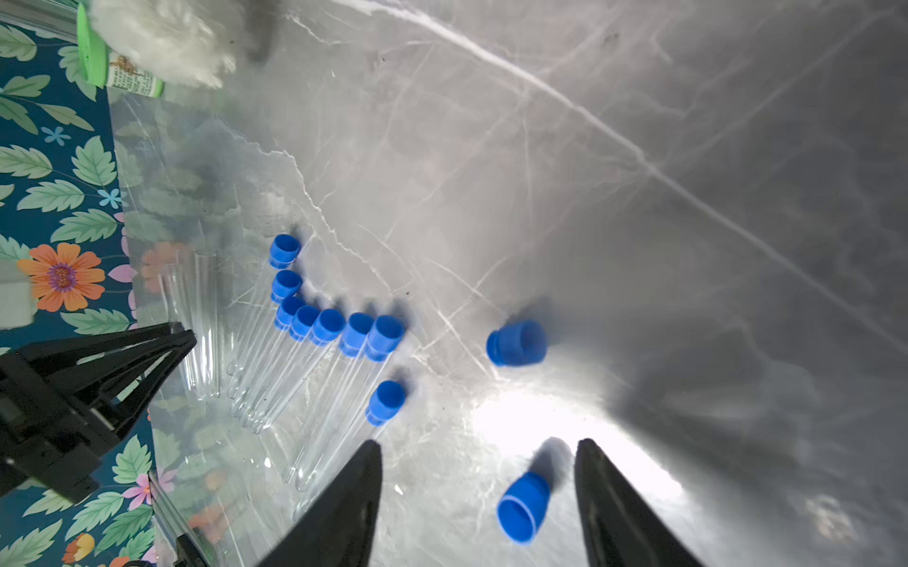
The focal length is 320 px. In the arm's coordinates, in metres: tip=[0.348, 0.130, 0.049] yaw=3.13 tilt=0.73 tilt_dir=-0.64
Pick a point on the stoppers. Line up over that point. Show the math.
Stoppers: pixel (329, 326)
Going straight down, the gripper lands at: (525, 410)
Offset right in the image ≈ -0.117 m
Offset up in the image ≈ 0.019 m
Image right, in the arm's axes = (cos(yaw), sin(yaw)) = (cos(3.13), sin(3.13)) = (-1.000, 0.012)
Image up, in the arm's axes = (-sin(yaw), cos(yaw)) = (-0.012, -1.000)
Move = offset right × image right + offset up × image up = -0.117 × (-1.000, 0.012) + 0.019 × (-0.012, -1.000) = (0.117, -0.020) m
Target = tip + move = (0.348, 0.130) + (0.117, -0.020) = (0.465, 0.110) m
Distance to move = √(0.117² + (-0.020)²) = 0.119 m
Lined up before moving (within 0.02 m)? 0.119 ≥ 0.02, so no
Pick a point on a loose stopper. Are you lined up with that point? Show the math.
Loose stopper: pixel (523, 505)
Going straight down, the gripper lands at: (525, 410)
Offset right in the image ≈ 0.008 m
Offset up in the image ≈ -0.022 m
Image right, in the arm's axes = (cos(yaw), sin(yaw)) = (cos(3.13), sin(3.13)) = (-1.000, 0.012)
Image up, in the arm's axes = (-sin(yaw), cos(yaw)) = (-0.012, -1.000)
Move = offset right × image right + offset up × image up = 0.008 × (-1.000, 0.012) + (-0.022) × (-0.012, -1.000) = (-0.008, 0.022) m
Target = tip + move = (0.348, 0.130) + (-0.008, 0.022) = (0.340, 0.152) m
Distance to move = √((-0.008)² + 0.022²) = 0.023 m
Lined up (within 0.02 m)? 0.023 ≥ 0.02, so no
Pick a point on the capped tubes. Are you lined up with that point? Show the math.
Capped tubes: pixel (292, 378)
Going straight down, the gripper lands at: (525, 410)
Offset right in the image ≈ -0.188 m
Offset up in the image ≈ -0.029 m, after correcting for the viewing angle (in raw pixels, the point is above the landing spot)
Image right, in the arm's axes = (cos(yaw), sin(yaw)) = (cos(3.13), sin(3.13)) = (-1.000, 0.012)
Image up, in the arm's axes = (-sin(yaw), cos(yaw)) = (-0.012, -1.000)
Move = offset right × image right + offset up × image up = -0.188 × (-1.000, 0.012) + (-0.029) × (-0.012, -1.000) = (0.188, 0.027) m
Target = tip + move = (0.348, 0.130) + (0.188, 0.027) = (0.536, 0.157) m
Distance to move = √(0.188² + 0.027²) = 0.190 m
Lined up (within 0.02 m)? 0.190 ≥ 0.02, so no
